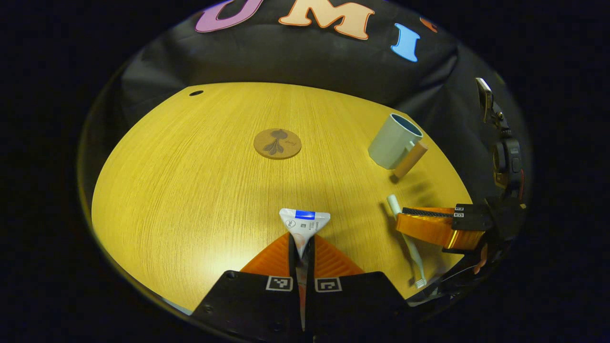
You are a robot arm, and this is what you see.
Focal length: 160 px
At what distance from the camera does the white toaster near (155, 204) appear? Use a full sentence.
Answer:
I can't tell, because I don't see any white toaster.
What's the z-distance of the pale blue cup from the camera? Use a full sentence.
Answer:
The camera depth at the pale blue cup is 0.217 metres.
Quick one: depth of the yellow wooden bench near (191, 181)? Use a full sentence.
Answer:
The yellow wooden bench near (191, 181) is at a depth of 0.166 metres.
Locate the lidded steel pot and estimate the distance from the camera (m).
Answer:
I don't see any lidded steel pot in this image.
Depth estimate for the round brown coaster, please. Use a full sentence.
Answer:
The picture puts the round brown coaster at a depth of 0.237 metres.
